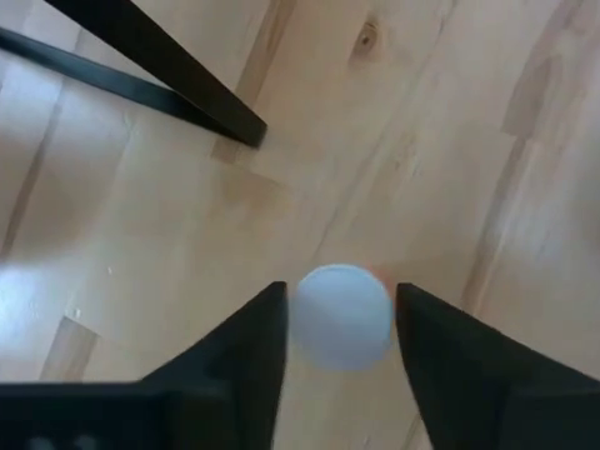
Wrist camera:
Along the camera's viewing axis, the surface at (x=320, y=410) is 158 mm out.
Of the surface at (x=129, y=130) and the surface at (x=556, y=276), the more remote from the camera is the surface at (x=129, y=130).
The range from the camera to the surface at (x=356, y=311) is 98 mm.
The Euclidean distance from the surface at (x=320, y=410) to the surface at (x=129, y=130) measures 150 mm.
